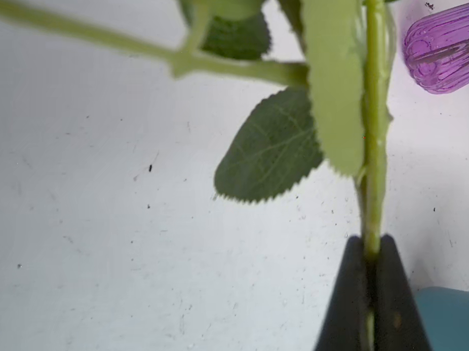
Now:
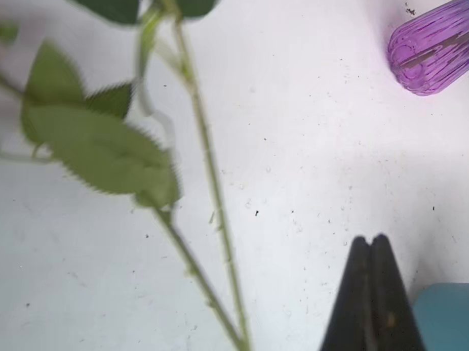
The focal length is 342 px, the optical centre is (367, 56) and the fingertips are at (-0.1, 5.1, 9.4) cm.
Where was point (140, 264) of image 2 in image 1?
[139, 235]
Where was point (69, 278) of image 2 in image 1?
[64, 242]
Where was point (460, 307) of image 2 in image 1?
[458, 315]
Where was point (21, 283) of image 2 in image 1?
[14, 242]
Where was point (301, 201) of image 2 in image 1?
[307, 187]
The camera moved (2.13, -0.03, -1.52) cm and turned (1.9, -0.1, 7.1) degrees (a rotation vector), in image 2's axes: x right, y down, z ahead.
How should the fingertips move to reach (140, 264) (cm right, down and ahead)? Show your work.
Match in image 1: (139, 235)
Lens distortion: small
With the camera's turn undone = (139, 235) rotated by (-1.9, 0.1, -7.1) degrees = (160, 277)
Disparity in x = 160 - 140 = 20 px
Pixels from centre = 160 - 367 = -207 px
Depth = (focal length · move right - pixels from centre · move ahead) / disparity = (342 · 2.13 - (-207) · (-1.52)) / 20 = (728.46 - 314.64) / 20 = 413.82 / 20 = 20.7 cm
Right of the camera ≈ -13.8 cm
Down from the camera ≈ 11.8 cm
Offset = (right, down, depth) - fingertips = (-13.8, 11.8, 20.7) - (-0.1, 5.1, 9.4) = (-13.7, 6.7, 11.3) cm
If I closed now, would that point be between the fingertips? no
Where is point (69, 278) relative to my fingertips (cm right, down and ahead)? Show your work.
Match in image 1: (64, 242)
Lens distortion: small
With the camera's turn undone = (64, 242) rotated by (-1.9, 0.1, -7.1) degrees = (85, 294)
Disparity in x = 85 - 69 = 16 px
Pixels from centre = 85 - 367 = -282 px
Depth = (focal length · move right - pixels from centre · move ahead) / disparity = (342 · 2.13 - (-282) · (-1.52)) / 16 = (728.46 - 428.64) / 16 = 299.82 / 16 = 18.7 cm
Right of the camera ≈ -16.4 cm
Down from the camera ≈ 11.4 cm
Offset = (right, down, depth) - fingertips = (-16.4, 11.4, 18.7) - (-0.1, 5.1, 9.4) = (-16.3, 6.3, 9.3) cm
If I closed now, would that point be between the fingertips? no
